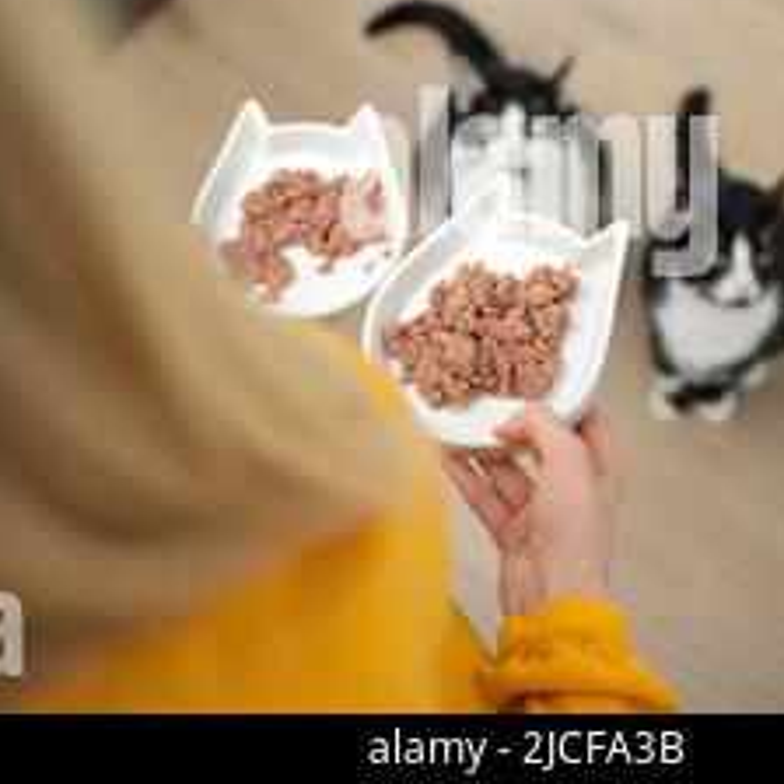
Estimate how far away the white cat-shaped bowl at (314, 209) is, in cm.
90.1
